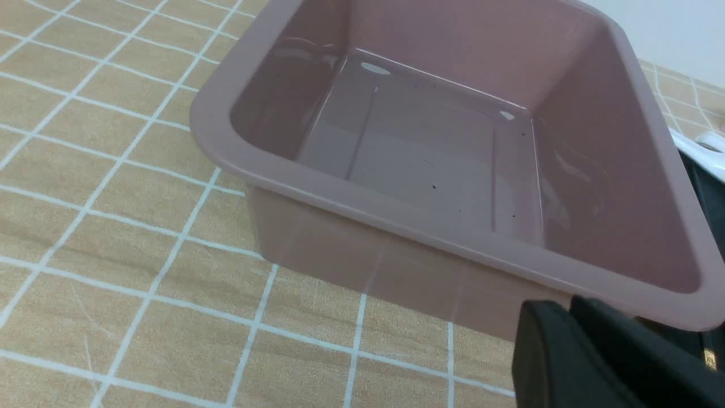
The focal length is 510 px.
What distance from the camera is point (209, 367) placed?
21.7 cm

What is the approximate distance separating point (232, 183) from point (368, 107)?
0.437 ft

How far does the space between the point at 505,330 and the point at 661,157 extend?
0.12 metres

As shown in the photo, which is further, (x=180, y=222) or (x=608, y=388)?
(x=180, y=222)

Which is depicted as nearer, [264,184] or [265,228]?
[264,184]

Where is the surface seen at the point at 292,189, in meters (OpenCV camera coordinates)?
(-0.025, -0.007, 0.180)

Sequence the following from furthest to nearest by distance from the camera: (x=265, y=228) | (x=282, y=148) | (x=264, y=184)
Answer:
1. (x=282, y=148)
2. (x=265, y=228)
3. (x=264, y=184)

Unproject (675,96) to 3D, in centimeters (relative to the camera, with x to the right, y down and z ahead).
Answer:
(34.4, -12.7, 57.0)

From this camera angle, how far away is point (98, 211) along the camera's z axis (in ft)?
0.83

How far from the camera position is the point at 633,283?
0.20m

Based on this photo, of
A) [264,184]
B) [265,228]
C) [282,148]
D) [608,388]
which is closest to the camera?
[608,388]

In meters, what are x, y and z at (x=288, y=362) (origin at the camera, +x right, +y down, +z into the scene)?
(-0.034, 0.068, 0.229)

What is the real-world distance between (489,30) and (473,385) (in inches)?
11.08

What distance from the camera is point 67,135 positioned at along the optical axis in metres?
0.28

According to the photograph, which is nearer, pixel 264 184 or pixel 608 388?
pixel 608 388

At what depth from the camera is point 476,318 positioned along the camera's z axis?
258 millimetres

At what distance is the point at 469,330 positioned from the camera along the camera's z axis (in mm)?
271

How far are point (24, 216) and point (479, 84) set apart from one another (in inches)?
13.57

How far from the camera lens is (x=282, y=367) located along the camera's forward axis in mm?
227

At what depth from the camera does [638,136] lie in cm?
29.7

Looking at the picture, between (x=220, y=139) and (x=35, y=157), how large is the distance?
0.14 meters

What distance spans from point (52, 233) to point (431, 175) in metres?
0.22

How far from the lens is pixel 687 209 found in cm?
24.5
